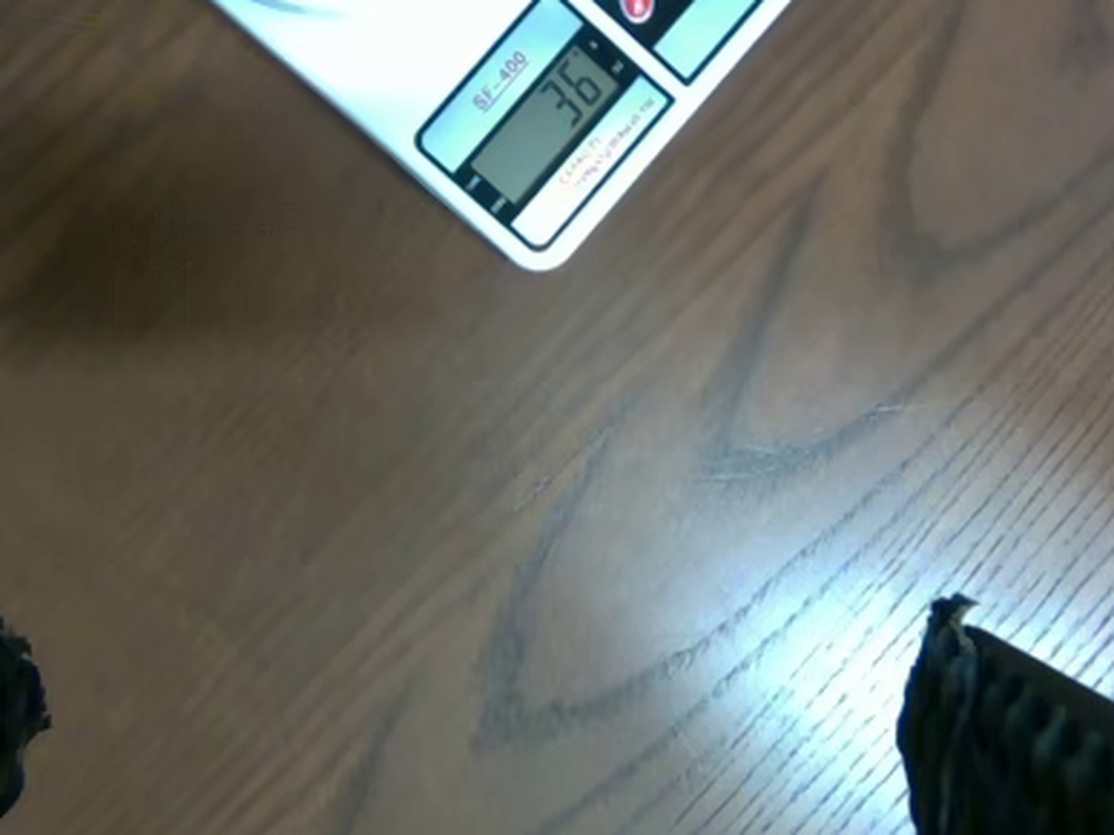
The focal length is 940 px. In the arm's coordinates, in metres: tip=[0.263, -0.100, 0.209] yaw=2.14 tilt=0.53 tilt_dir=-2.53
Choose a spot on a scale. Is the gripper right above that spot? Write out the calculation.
Scale: pixel (521, 27)
Where the gripper would land: (485, 498)
Gap right in the image ≈ 0.010 m
Gap up in the image ≈ 0.151 m
Image right, in the arm's axes = (cos(yaw), sin(yaw)) = (cos(2.14), sin(2.14)) = (-0.539, 0.842)
Image up, in the arm's axes = (-sin(yaw), cos(yaw)) = (-0.842, -0.539)
Move = gap right × image right + gap up × image up = 0.010 × (-0.539, 0.842) + 0.151 × (-0.842, -0.539) = (-0.133, -0.073) m
Target = tip + move = (0.263, -0.100) + (-0.133, -0.073) = (0.130, -0.173) m
Length of the move = √((-0.133)² + (-0.073)²) = 0.152 m
Lined up (within 0.02 m)? 0.152 ≥ 0.02, so no
